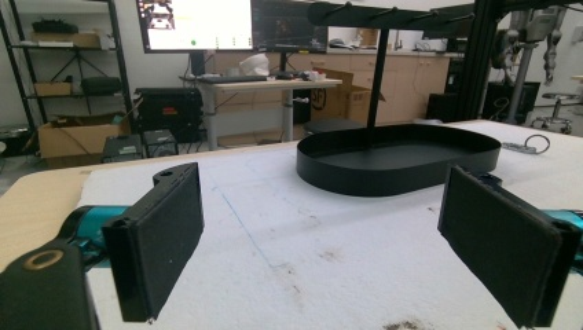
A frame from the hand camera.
### What is the distance between the camera and the spot at x=252, y=197? Report lengths in millimeters.
It's 324 mm away.

### The monitors at x=235, y=22 vs the spot at x=343, y=219, which is nearer the lens?
The spot at x=343, y=219 is closer to the camera.

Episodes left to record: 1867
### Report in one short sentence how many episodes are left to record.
There are 1867 episodes left to record.

### Depth to the spot at x=360, y=116, please. Report lengths in millimeters.
2140 mm from the camera.

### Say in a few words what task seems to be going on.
Possibly approaching a black stand; unclear

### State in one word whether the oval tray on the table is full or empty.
Empty

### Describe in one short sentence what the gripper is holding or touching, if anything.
The gripper is not holding anything.

